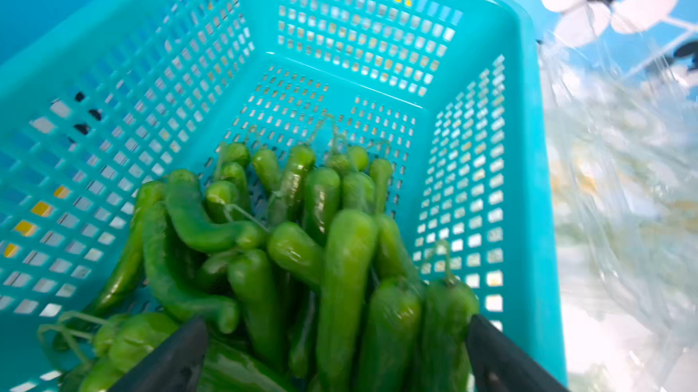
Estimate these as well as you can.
What move in the plane normal to the approach direction makes the tool tip face the teal basket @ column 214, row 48 head-on? Answer in a sentence.
Jog 10.9 centimetres to the left and 8.0 centimetres up.
Give the along-axis distance from the fingertip plane to the teal basket. Tell me briefly.
Around 21.7 centimetres forward.
What depth would a depth sensor at the camera report for the pepper @ column 186, row 303? Tell me briefly.
Looks like 12.9 centimetres.
The pepper @ column 186, row 303 sits on which side of the fingers, left or right? Answer in a sentence.
The answer is left.
